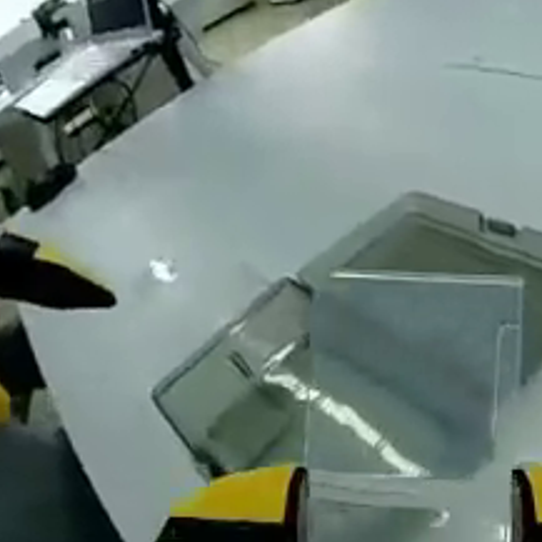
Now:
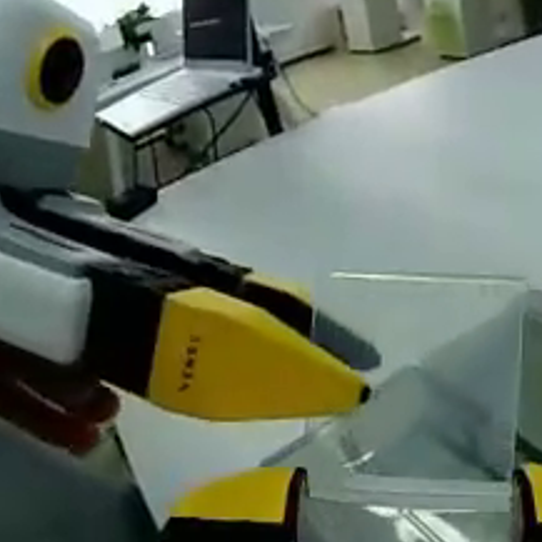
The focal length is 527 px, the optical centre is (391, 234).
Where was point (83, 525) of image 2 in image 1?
[23, 483]
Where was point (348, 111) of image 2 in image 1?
[253, 57]
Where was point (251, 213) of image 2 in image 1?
[161, 170]
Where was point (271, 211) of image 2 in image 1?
[179, 164]
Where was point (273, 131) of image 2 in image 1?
[184, 87]
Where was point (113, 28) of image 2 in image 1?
[29, 21]
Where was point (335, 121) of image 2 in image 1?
[240, 68]
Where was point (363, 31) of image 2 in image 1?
out of view
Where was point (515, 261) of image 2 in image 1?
[405, 172]
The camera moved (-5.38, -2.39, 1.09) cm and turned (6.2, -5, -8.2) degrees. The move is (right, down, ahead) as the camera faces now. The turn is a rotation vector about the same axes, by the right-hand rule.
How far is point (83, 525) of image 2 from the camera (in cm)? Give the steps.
In image 1: (23, 483)
Lens distortion: too large to triangulate
Estimated depth ≈ 25.5 cm
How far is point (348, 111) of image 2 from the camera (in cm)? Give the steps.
In image 1: (253, 57)
Lens distortion: too large to triangulate
Estimated depth ≈ 94.6 cm
